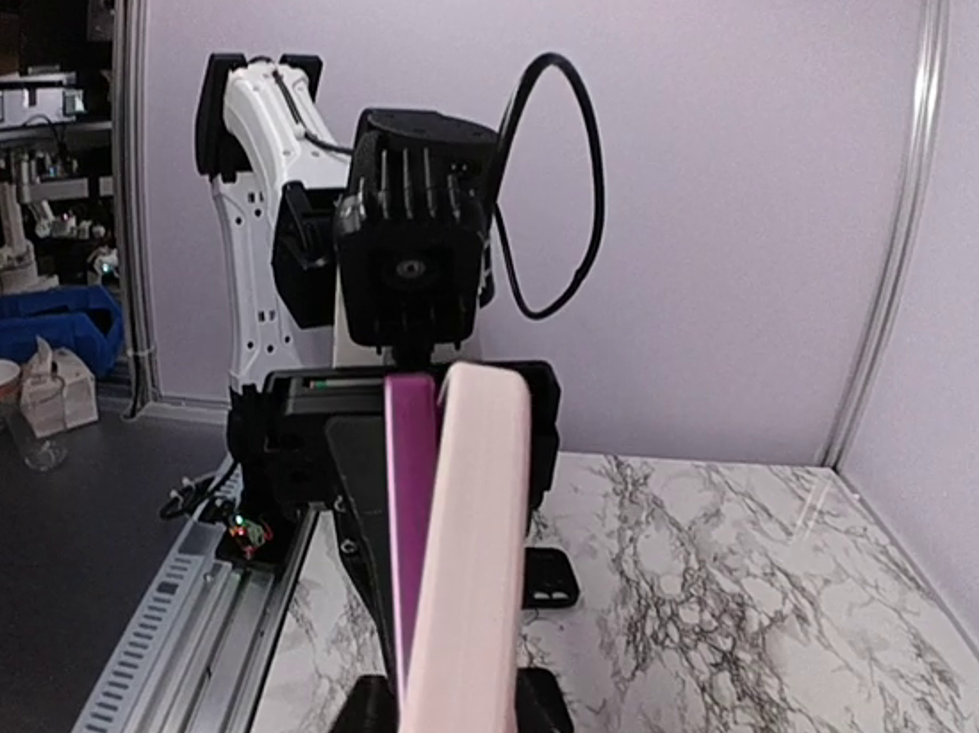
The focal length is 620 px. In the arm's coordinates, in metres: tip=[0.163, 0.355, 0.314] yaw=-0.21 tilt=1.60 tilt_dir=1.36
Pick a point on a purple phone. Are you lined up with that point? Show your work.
Purple phone: at (411, 395)
Going straight down, the gripper lands at: (441, 697)
Error right in the picture ~ -0.010 m
Error up in the picture ~ 0.027 m
Picture right, in the arm's axes = (cos(yaw), sin(yaw)) = (cos(-0.21), sin(-0.21)) = (0.978, -0.208)
Picture up, in the arm's axes = (-sin(yaw), cos(yaw)) = (0.208, 0.978)
Move = error right * picture right + error up * picture up = -0.010 * (0.978, -0.208) + 0.027 * (0.208, 0.978) = (-0.004, 0.028) m
New position = tip + move = (0.163, 0.355) + (-0.004, 0.028) = (0.159, 0.383) m
Distance to move = sqrt((-0.004)**2 + 0.028**2) = 0.028 m
Lined up (within 0.02 m)? 0.028 >= 0.02, so no
